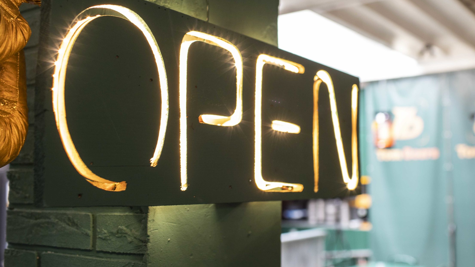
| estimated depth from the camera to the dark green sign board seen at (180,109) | 108.1 centimetres |
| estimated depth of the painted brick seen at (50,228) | 122.0 centimetres |
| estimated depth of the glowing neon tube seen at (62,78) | 101.0 centimetres |
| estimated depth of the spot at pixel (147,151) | 105.5 centimetres |
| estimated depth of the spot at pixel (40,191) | 99.9 centimetres |
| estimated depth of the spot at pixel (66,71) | 101.3 centimetres |
